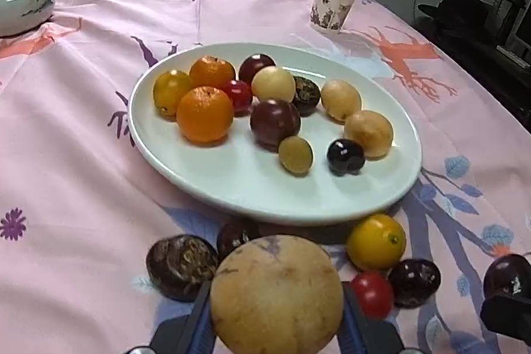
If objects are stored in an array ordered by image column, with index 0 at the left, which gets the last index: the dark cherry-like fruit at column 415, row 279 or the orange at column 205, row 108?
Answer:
The dark cherry-like fruit
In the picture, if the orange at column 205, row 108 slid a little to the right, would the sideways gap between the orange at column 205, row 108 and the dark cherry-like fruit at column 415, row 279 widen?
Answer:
No
